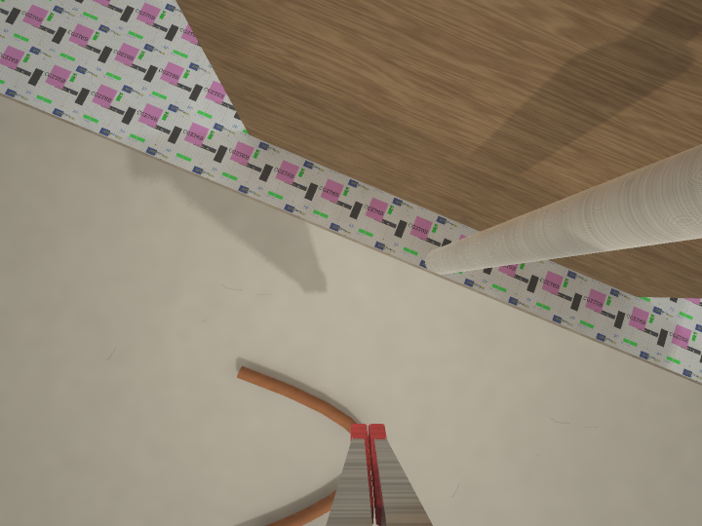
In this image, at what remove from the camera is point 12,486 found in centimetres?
17.3

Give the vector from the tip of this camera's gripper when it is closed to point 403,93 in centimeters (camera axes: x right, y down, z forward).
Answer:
(9.1, -39.1, 44.6)

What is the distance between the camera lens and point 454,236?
1.09m

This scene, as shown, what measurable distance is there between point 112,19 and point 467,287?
5.094 ft

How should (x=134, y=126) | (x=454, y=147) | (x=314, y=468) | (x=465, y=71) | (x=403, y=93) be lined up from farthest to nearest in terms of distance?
(x=134, y=126) → (x=454, y=147) → (x=403, y=93) → (x=465, y=71) → (x=314, y=468)

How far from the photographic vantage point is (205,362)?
18.5 centimetres

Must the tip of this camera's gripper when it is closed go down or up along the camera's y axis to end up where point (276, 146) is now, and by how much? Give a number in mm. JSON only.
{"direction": "up", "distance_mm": 483}

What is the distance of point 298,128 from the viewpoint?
34.50 inches

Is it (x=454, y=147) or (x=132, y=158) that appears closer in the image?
(x=132, y=158)

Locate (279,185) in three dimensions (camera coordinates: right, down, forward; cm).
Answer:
(-25.1, -27.1, 106.6)

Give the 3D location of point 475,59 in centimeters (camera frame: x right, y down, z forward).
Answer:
(18.3, -29.9, 44.9)

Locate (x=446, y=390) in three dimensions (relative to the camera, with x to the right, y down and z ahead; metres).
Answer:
(0.060, 0.080, 0.192)

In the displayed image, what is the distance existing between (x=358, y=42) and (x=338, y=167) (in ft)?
1.76

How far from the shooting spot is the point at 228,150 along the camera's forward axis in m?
1.07

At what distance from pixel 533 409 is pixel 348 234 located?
901 mm

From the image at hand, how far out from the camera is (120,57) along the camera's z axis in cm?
107.3

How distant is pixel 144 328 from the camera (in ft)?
0.61

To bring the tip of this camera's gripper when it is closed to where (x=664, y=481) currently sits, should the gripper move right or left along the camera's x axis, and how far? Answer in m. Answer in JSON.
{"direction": "right", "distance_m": 0.194}

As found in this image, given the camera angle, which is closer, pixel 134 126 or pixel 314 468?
pixel 314 468

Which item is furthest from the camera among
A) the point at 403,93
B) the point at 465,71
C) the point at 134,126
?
the point at 134,126

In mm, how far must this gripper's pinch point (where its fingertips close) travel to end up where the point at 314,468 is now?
82

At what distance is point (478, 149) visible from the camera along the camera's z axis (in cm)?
64.8

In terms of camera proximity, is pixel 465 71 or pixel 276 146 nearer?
pixel 465 71

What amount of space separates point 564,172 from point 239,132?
38.68 inches

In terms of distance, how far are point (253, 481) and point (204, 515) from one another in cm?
3.3

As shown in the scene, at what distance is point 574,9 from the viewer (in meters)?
0.34

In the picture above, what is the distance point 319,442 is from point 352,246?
0.12 metres
